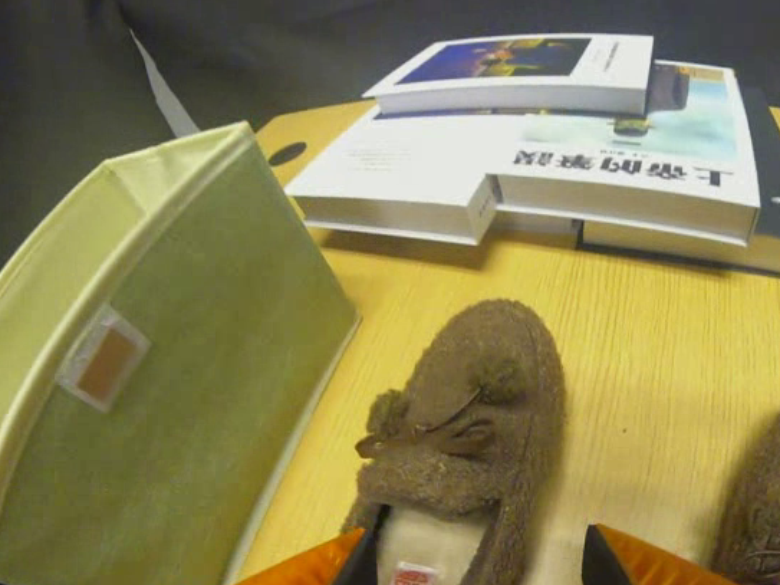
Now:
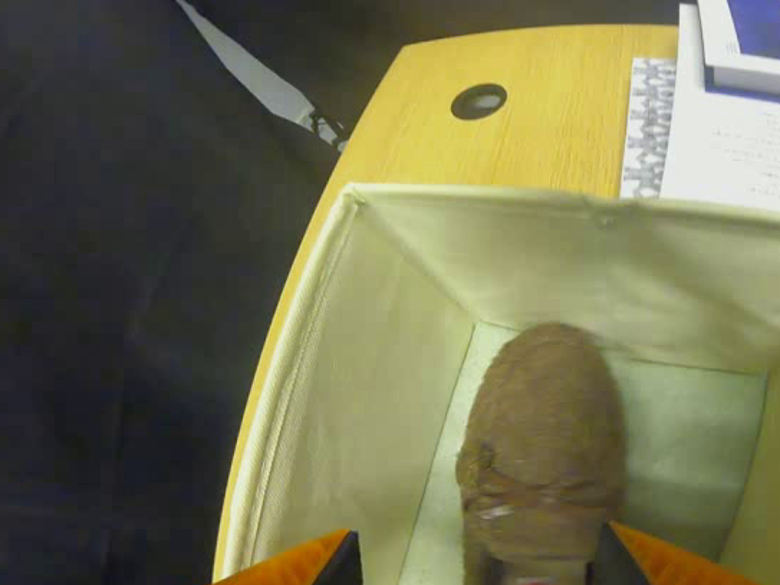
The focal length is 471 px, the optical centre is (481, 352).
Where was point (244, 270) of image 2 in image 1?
hidden
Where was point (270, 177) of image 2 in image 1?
hidden
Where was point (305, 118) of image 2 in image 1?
hidden
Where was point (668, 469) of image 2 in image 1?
hidden
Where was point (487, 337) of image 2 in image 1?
hidden
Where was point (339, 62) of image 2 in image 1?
hidden
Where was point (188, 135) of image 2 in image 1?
hidden
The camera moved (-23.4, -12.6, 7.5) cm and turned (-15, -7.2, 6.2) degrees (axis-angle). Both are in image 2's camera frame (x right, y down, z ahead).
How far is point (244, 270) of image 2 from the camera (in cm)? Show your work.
Match in image 1: hidden, so can't triangulate
Estimated depth ≈ 70.2 cm
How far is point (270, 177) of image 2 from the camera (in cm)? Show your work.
Match in image 1: hidden, so can't triangulate
Estimated depth ≈ 68.0 cm
